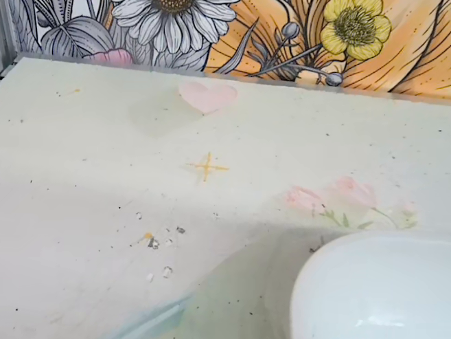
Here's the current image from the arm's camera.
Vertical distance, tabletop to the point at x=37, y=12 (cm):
2.3
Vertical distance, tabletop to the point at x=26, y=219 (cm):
0.0
